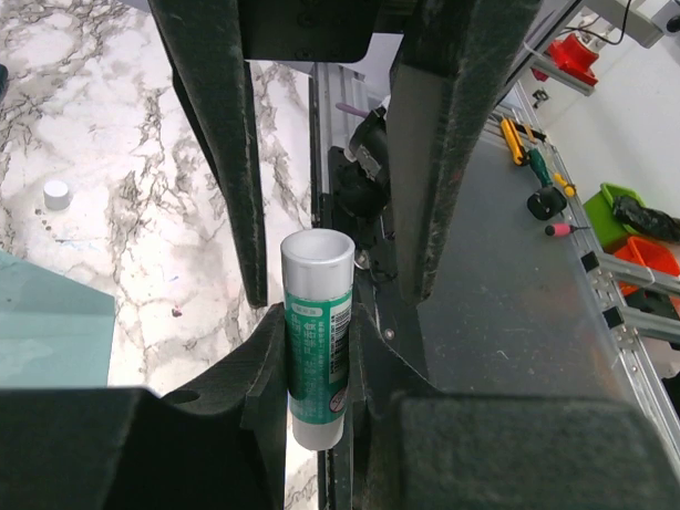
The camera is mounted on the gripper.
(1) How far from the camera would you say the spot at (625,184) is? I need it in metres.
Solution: 2.325 m.
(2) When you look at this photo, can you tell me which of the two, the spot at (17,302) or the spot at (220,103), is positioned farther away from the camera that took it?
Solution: The spot at (17,302).
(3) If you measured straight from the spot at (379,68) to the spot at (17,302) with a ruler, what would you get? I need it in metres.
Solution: 0.638 m.
